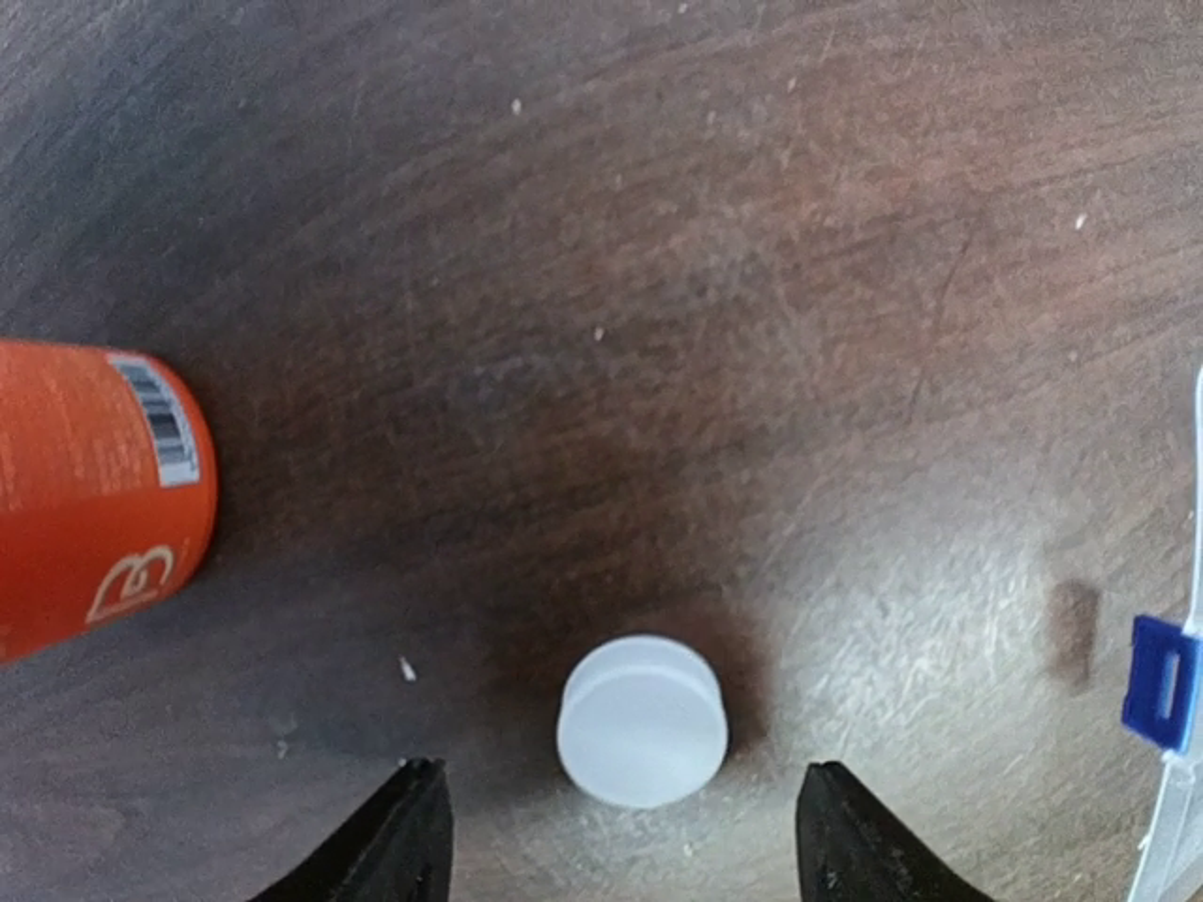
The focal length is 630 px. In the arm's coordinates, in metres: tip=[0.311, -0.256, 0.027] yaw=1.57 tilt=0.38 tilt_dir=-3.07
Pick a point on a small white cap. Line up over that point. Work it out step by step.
Small white cap: pixel (640, 718)
Going straight down, the gripper lands at: (627, 782)
Gap right in the image ≈ 0.002 m
Gap up in the image ≈ 0.012 m
Image right, in the arm's axes = (cos(yaw), sin(yaw)) = (cos(1.57), sin(1.57)) = (0.001, 1.000)
Image up, in the arm's axes = (-sin(yaw), cos(yaw)) = (-1.000, 0.001)
Move = gap right × image right + gap up × image up = 0.002 × (0.001, 1.000) + 0.012 × (-1.000, 0.001) = (-0.012, 0.002) m
New position = tip + move = (0.311, -0.256) + (-0.012, 0.002) = (0.299, -0.254) m
Length of the move = √((-0.012)² + 0.002²) = 0.012 m
Lined up before the move (within 0.02 m)? 0.012 < 0.02, so yes
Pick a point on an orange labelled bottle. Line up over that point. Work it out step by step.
Orange labelled bottle: pixel (85, 497)
Going straight down, the gripper lands at: (627, 782)
Gap right in the image ≈ -0.079 m
Gap up in the image ≈ 0.049 m
Image right, in the arm's axes = (cos(yaw), sin(yaw)) = (cos(1.57), sin(1.57)) = (0.001, 1.000)
Image up, in the arm's axes = (-sin(yaw), cos(yaw)) = (-1.000, 0.001)
Move = gap right × image right + gap up × image up = -0.079 × (0.001, 1.000) + 0.049 × (-1.000, 0.001) = (-0.049, -0.079) m
New position = tip + move = (0.311, -0.256) + (-0.049, -0.079) = (0.262, -0.335) m
Length of the move = √((-0.049)² + (-0.079)²) = 0.093 m
Lined up before the move (within 0.02 m)? 0.093 ≥ 0.02, so no
